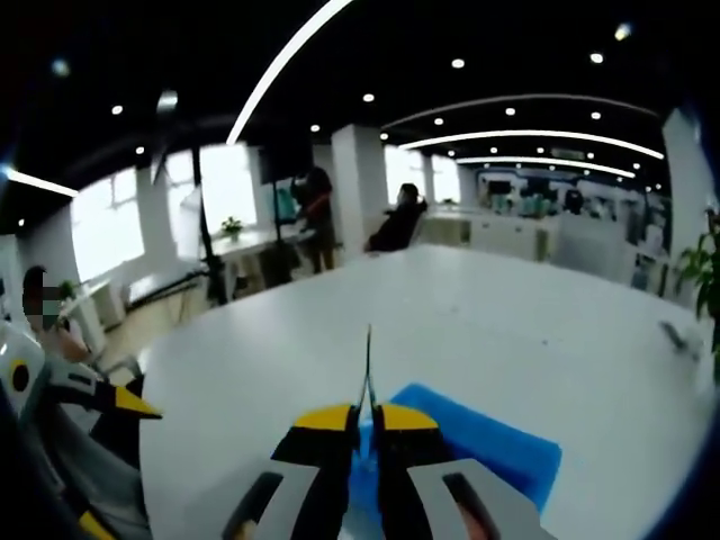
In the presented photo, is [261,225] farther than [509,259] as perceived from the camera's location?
Yes

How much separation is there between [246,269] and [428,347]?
2711 mm

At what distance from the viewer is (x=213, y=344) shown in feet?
1.345

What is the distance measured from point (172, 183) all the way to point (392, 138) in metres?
4.594

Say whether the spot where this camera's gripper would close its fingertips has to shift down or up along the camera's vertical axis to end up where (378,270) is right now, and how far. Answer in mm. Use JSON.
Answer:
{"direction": "up", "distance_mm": 114}

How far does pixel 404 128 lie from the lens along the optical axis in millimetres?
4128

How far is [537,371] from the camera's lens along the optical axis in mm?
264

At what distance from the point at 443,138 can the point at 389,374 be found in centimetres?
539.4

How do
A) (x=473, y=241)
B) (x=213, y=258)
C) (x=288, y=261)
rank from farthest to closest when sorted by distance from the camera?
1. (x=473, y=241)
2. (x=288, y=261)
3. (x=213, y=258)

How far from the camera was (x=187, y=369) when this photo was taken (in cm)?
32.7

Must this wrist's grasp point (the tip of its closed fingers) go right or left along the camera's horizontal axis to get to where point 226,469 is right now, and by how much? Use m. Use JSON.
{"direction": "left", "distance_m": 0.149}

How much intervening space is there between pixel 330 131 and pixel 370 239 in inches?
129.32

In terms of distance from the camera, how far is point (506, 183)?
14.149ft

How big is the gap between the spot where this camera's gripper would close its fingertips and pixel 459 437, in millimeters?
137

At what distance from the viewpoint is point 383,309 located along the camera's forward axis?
0.509 metres

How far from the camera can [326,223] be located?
2.529 meters

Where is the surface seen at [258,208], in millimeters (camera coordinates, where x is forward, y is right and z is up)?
(3944, -1953, 1441)

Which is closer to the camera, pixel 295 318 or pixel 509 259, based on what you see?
pixel 295 318

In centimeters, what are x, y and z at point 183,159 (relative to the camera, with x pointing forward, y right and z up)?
(281.3, -312.7, 221.7)

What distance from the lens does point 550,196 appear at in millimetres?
3692

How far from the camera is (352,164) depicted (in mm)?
3690

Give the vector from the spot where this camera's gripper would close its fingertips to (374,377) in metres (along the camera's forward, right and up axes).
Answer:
(0.188, 0.010, -0.064)

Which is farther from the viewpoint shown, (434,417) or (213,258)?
(213,258)

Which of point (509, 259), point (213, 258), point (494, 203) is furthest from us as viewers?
point (494, 203)

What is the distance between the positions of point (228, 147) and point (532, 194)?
6232 millimetres

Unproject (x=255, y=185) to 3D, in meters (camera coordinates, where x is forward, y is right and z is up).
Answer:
(3.800, -1.990, 1.874)

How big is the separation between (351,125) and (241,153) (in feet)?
6.732
